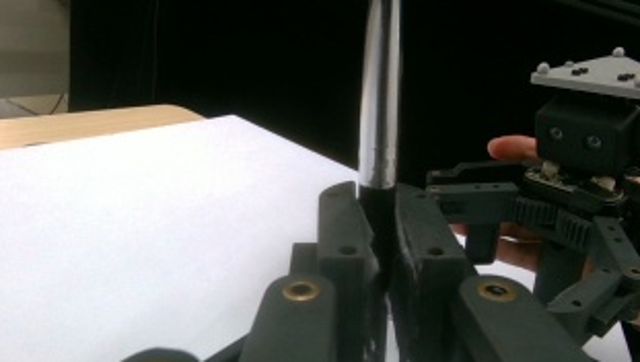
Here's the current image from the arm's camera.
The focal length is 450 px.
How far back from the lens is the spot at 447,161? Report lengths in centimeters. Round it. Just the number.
112
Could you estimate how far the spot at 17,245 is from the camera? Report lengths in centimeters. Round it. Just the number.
26
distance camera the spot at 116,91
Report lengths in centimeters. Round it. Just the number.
137
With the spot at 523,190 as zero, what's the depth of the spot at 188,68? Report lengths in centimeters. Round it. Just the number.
120
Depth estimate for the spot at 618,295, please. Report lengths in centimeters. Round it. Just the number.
17
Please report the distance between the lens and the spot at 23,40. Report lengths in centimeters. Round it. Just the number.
152
